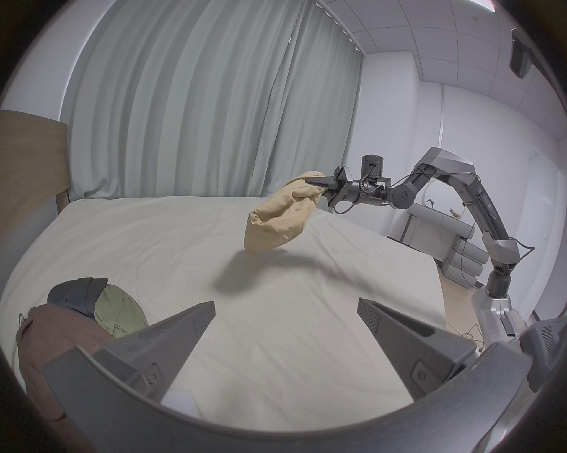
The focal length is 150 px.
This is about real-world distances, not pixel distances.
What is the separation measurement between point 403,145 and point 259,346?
2.323 meters

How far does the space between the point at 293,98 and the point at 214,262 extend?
1521 mm

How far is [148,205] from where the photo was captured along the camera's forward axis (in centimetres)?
66.1

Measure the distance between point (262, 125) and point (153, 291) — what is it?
52.68 inches

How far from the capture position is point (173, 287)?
0.921 feet

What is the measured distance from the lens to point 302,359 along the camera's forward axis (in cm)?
21.1

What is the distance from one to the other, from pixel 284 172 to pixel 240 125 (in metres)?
0.606

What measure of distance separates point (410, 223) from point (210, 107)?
2.859 m

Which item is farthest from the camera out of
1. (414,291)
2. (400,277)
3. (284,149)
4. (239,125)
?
(284,149)

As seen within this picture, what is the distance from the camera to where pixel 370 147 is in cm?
173.4

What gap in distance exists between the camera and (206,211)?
0.771m

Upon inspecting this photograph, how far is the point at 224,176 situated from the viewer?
3.763 ft

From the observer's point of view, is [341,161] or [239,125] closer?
[239,125]

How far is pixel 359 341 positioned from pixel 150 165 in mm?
1291

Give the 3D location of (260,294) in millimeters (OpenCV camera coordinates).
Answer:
(-52, 156, 335)

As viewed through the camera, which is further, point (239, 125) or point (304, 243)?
point (239, 125)

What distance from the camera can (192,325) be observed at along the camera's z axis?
6.8cm

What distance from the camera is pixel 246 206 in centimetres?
102.7

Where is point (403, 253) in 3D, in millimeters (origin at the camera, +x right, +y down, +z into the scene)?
(709, 158, 759)

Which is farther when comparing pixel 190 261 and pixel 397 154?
pixel 397 154

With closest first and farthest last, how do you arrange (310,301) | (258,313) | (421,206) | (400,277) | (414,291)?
1. (258,313)
2. (310,301)
3. (414,291)
4. (400,277)
5. (421,206)

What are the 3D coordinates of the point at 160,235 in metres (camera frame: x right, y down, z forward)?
(-0.426, 0.029, 0.444)

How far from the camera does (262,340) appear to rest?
0.233 m
